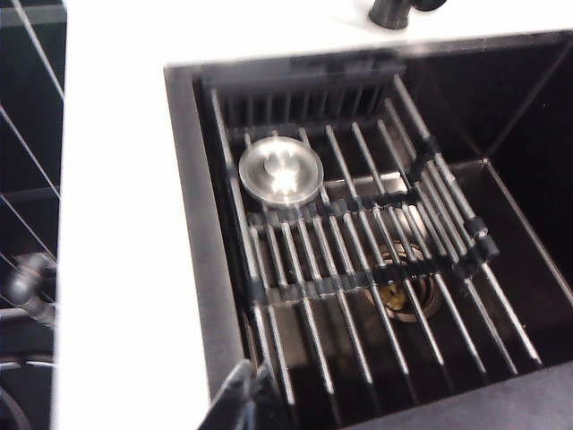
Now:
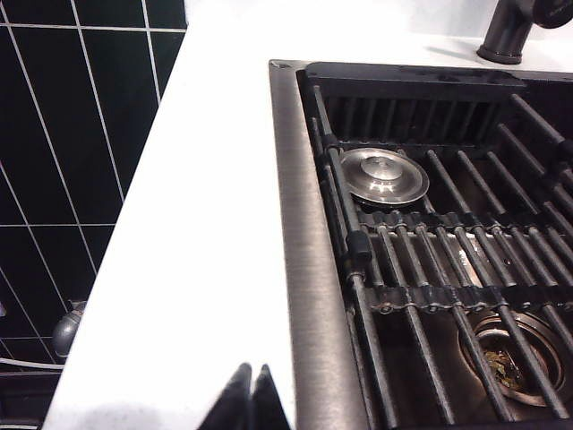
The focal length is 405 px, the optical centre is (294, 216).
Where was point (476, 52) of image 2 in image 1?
[368, 13]
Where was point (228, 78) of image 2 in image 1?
[124, 94]
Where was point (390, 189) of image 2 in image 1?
[290, 185]
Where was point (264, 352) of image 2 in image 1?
[190, 406]
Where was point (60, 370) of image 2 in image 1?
[22, 312]
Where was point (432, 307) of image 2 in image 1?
[322, 296]
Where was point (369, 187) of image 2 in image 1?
[272, 186]
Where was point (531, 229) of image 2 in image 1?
[403, 206]
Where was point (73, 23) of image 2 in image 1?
out of view
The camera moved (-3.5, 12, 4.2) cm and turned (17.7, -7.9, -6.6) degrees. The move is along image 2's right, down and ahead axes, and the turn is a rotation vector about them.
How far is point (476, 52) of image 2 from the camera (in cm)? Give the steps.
Match in image 1: (368, 13)
Lens distortion: small
Without the rotation = (368, 13) rotated by (-17.7, 7.9, 6.6) degrees = (433, 160)
Disparity in y = 160 - 52 = 108 px
Pixels from centre = 160 - 216 = -56 px
Depth = (focal length * move down - pixels from centre * move ahead) / disparity = (405 * 12 - (-56) * 4.2) / 108 = (4860 - (-235.2)) / 108 = 5095.2 / 108 = 47.2 cm
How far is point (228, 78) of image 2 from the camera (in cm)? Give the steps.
Match in image 1: (124, 94)
Lens distortion: small
Without the rotation = (124, 94) rotated by (-17.7, 7.9, 6.6) degrees = (200, 211)
Disparity in y = 211 - 78 = 133 px
Pixels from centre = 211 - 216 = -5 px
Depth = (focal length * move down - pixels from centre * move ahead) / disparity = (405 * 12 - (-5) * 4.2) / 133 = (4860 - (-21)) / 133 = 4881 / 133 = 36.7 cm
